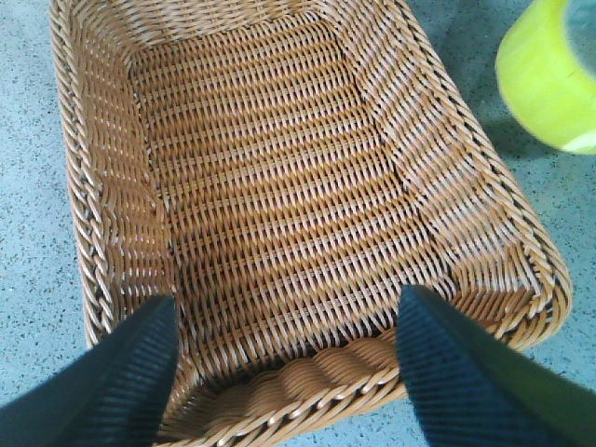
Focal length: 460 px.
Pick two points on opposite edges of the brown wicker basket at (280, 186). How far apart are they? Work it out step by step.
Physical span ≈ 24.6 cm
Edge pixels: (75, 233), (516, 182)
Span in the image = √((516 - 75)² + (233 - 182)²) = 444 px
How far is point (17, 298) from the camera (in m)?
0.299
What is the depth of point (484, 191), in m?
0.271
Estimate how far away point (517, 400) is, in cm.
6.8
